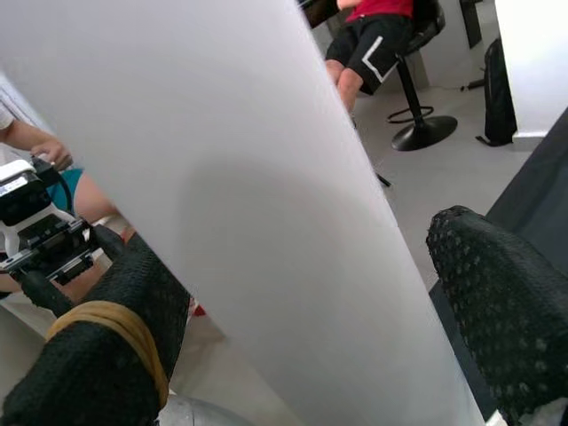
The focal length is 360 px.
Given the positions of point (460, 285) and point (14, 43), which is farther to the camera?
point (460, 285)

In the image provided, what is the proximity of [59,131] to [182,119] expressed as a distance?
22mm

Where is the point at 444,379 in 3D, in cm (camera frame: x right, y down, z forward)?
(3.8, 4.1, 8.5)

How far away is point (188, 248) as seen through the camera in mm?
61

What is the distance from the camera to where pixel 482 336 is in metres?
0.07

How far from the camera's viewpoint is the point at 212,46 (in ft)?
0.20

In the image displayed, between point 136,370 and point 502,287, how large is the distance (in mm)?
67

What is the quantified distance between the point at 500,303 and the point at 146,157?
69mm

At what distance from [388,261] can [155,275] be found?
0.147 ft

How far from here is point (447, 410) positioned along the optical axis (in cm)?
8.6

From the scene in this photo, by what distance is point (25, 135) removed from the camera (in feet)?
2.89

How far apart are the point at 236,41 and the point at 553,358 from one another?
0.07m

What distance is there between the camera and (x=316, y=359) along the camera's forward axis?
63mm

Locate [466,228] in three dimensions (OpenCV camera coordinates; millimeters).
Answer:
(42, 5, 82)

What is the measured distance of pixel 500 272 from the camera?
0.220 ft

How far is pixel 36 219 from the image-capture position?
13.18 inches

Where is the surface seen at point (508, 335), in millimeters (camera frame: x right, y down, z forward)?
(41, 24, 65)

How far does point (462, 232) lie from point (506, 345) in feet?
0.08

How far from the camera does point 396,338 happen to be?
72 mm
